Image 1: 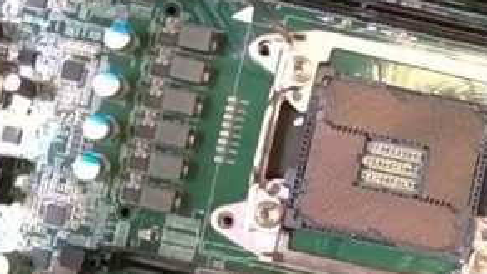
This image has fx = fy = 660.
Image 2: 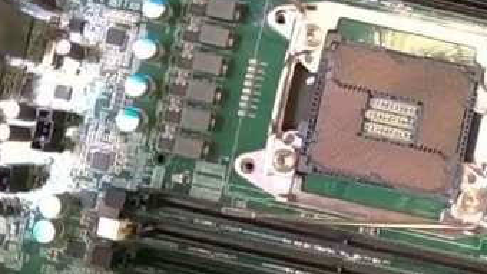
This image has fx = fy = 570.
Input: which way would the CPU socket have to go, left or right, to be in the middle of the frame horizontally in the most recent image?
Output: Left
